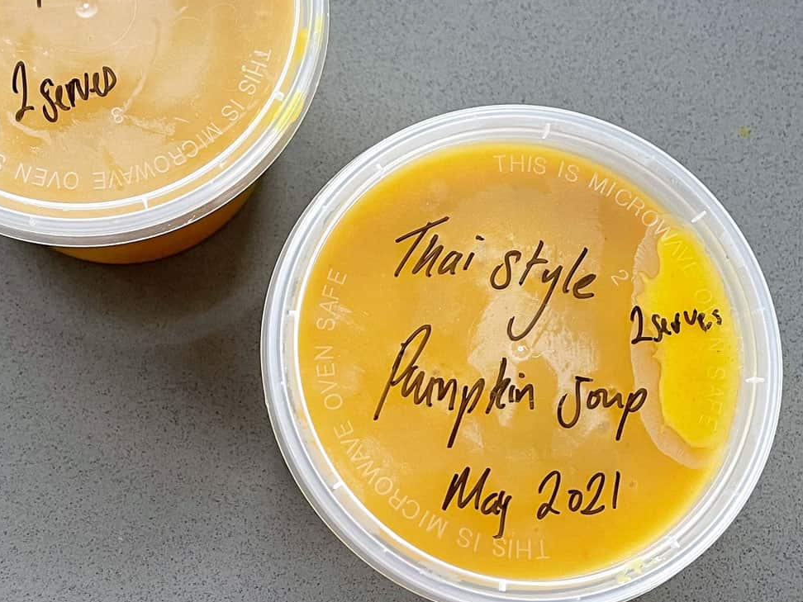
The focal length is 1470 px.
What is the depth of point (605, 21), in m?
0.388
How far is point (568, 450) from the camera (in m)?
0.330
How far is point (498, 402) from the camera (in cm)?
33.0
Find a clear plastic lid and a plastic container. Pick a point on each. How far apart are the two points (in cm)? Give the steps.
Clear plastic lid: at (547, 331), depth ≈ 33.2 cm
Plastic container: at (500, 585), depth ≈ 32.7 cm
Gap in the image plane ≈ 5.7 cm
Depth gap = 33.2 − 32.7 = 0.5 cm
Straight-line distance = √(gap in the image plane² + depth gap²) = √(5.7² + 0.5²) = 5.7 cm
